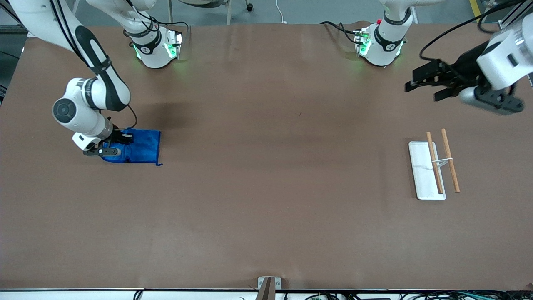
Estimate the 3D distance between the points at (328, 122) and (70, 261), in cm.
114.5
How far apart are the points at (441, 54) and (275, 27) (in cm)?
81.4
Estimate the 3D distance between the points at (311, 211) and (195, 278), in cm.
49.3
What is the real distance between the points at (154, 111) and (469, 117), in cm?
139.6
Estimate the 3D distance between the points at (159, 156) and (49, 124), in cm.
53.6
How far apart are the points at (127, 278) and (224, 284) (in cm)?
35.5
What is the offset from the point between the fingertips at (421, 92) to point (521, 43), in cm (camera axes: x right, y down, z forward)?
3.0, -3.0, -22.4
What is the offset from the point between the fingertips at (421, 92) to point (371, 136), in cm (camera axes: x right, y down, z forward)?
7.6, 7.9, 50.7
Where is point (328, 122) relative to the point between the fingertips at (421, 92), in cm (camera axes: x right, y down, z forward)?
-9.9, 1.6, 53.4
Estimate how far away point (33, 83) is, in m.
1.281
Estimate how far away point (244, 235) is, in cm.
102.8
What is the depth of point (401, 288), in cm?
95.6
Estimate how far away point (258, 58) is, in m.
1.303
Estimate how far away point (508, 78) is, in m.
0.437
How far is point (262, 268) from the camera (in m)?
0.980
